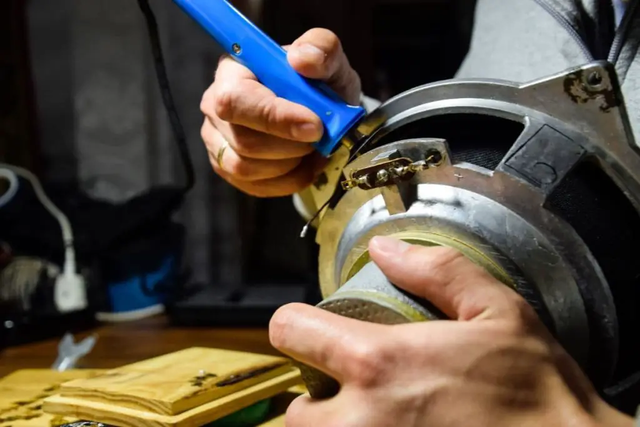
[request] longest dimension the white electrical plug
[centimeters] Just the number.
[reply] 5.5
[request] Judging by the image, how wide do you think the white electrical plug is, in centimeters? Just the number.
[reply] 2.6
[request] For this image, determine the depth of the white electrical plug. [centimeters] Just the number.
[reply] 83.5
